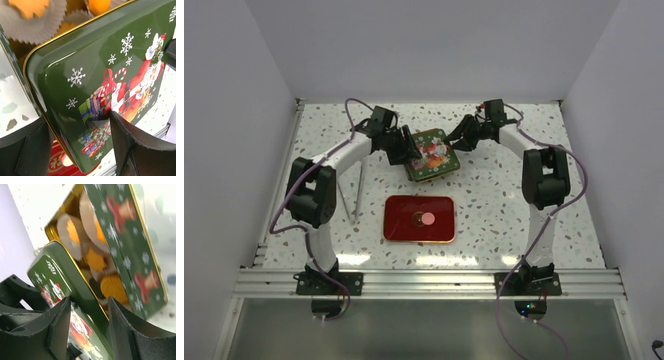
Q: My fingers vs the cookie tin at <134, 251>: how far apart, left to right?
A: right: 4.8 cm
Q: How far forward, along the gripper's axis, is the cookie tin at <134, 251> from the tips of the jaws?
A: 4.7 cm
